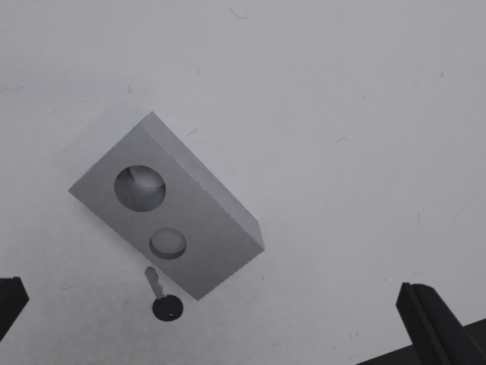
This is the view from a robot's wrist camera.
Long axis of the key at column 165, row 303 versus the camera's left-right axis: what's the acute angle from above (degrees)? 64
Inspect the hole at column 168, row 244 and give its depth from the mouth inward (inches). 0.3
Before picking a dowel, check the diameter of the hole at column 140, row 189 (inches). 1.2
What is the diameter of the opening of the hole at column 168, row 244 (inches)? 0.9
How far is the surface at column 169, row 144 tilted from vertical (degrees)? 0
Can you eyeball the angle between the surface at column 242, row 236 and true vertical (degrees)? 90
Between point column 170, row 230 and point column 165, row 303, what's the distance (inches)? 3.5
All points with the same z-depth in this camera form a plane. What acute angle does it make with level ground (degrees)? 22
